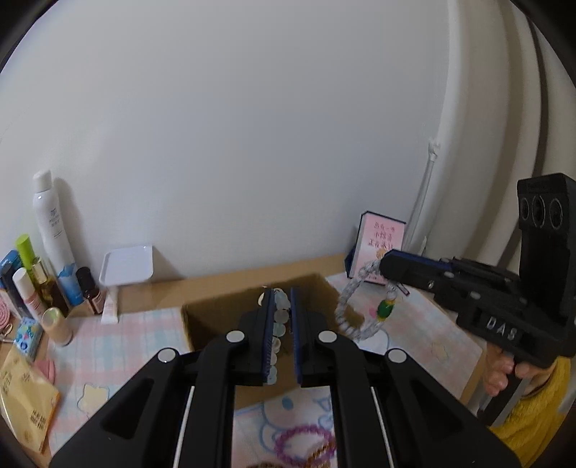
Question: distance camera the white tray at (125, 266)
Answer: Looks like 28.4 centimetres.

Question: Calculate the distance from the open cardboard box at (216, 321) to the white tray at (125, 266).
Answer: It's about 18.7 centimetres.

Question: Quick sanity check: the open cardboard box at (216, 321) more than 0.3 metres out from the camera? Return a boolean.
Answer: false

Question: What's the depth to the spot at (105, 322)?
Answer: Around 25.2 centimetres.

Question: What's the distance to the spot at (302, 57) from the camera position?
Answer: Around 29.7 centimetres.

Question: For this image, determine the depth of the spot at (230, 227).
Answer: 41.2 centimetres from the camera.

